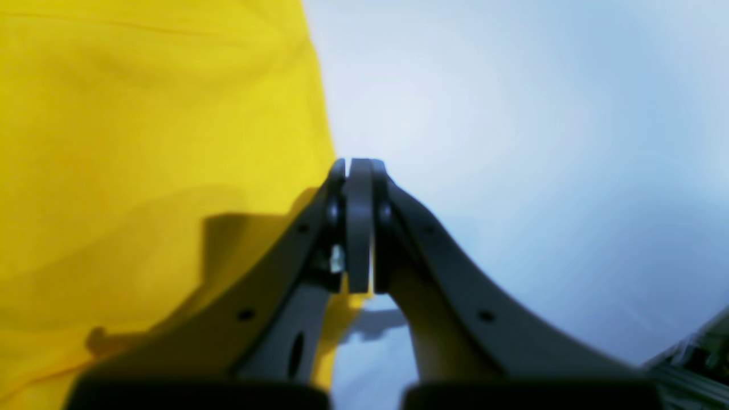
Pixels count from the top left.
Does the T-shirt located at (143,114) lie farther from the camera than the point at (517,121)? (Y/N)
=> N
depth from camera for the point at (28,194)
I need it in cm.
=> Around 12 cm.
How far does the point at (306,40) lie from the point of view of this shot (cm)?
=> Maybe 15 cm.
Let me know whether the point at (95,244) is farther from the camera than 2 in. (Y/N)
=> Y
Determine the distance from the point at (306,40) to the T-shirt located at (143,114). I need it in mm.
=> Close to 81 mm.
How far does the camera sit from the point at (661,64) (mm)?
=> 263 mm or so.
